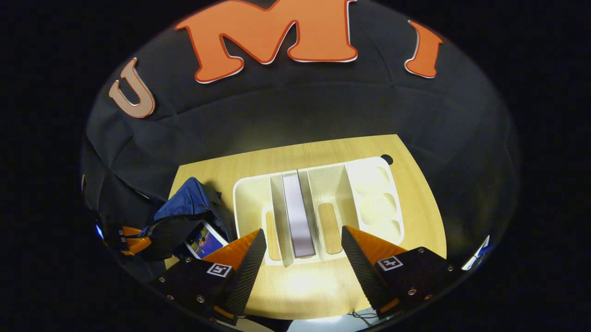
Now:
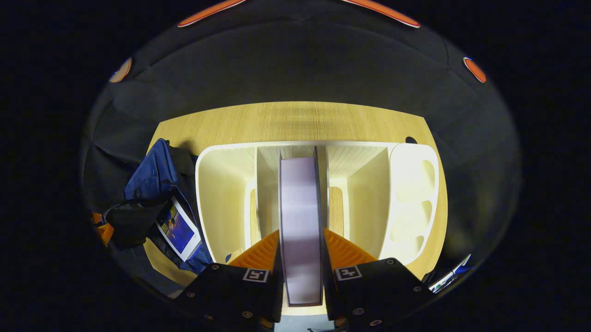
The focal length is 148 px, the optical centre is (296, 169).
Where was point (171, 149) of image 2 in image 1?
[201, 184]
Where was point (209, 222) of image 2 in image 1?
[240, 226]
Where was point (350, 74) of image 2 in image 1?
[321, 118]
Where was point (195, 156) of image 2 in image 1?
[218, 192]
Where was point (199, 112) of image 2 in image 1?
[216, 158]
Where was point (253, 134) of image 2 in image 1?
[262, 171]
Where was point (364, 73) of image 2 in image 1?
[331, 115]
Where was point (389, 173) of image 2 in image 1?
[351, 179]
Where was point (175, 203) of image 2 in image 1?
[206, 225]
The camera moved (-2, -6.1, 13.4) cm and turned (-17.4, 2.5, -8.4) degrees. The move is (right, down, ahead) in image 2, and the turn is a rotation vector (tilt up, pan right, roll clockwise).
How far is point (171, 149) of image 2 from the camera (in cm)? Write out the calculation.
Match in image 1: (201, 184)
Lens distortion: too large to triangulate
Estimated depth ≈ 27.3 cm
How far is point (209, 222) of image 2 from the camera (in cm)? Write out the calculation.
Match in image 1: (240, 226)
Lens distortion: too large to triangulate
Estimated depth ≈ 18.4 cm
